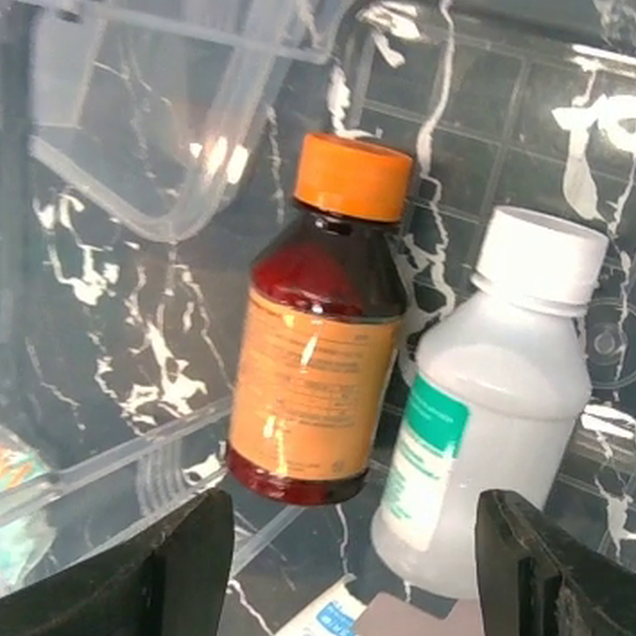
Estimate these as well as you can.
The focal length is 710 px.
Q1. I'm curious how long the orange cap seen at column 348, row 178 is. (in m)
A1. 0.027 metres

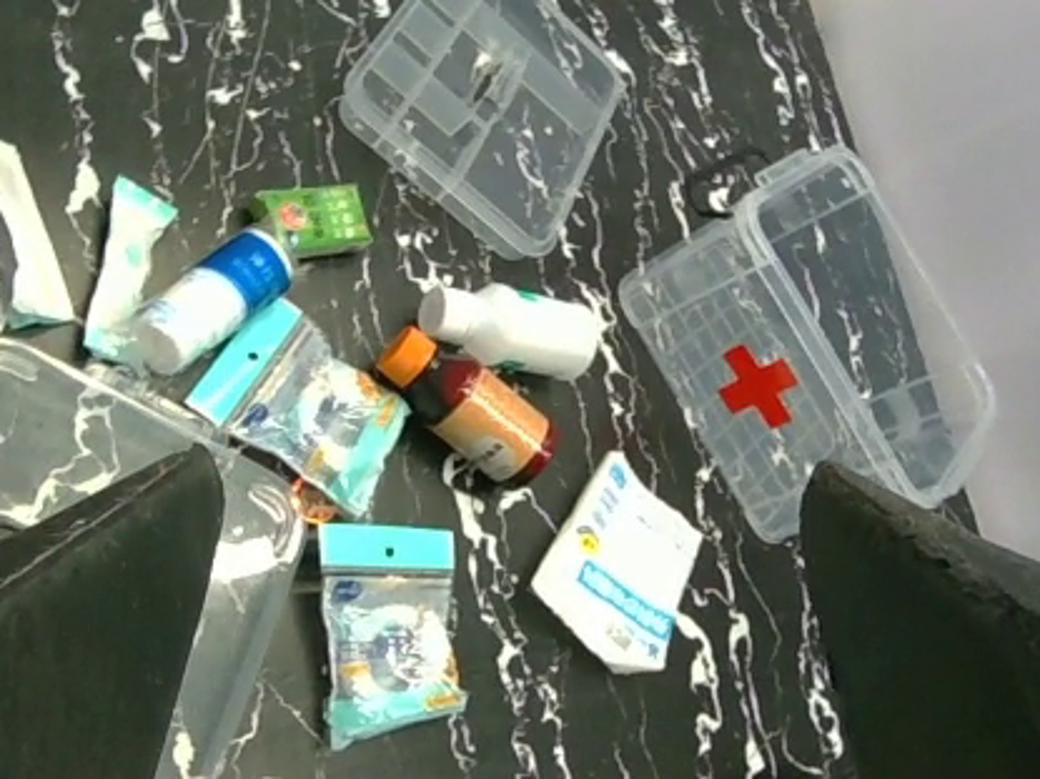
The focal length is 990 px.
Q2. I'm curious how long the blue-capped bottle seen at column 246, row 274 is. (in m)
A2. 0.088 metres

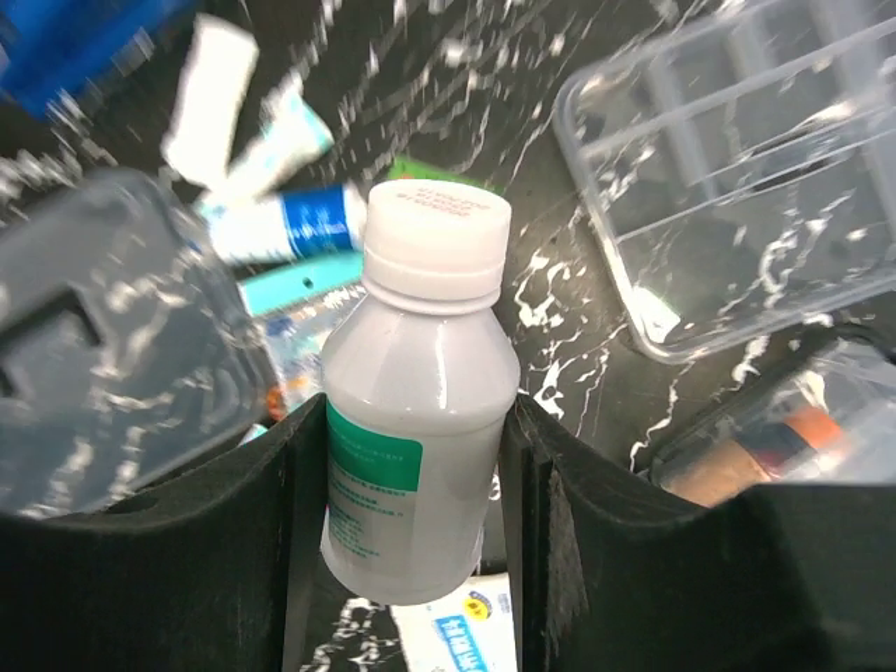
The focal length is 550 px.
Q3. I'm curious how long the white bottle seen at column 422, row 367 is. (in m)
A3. 0.099 metres

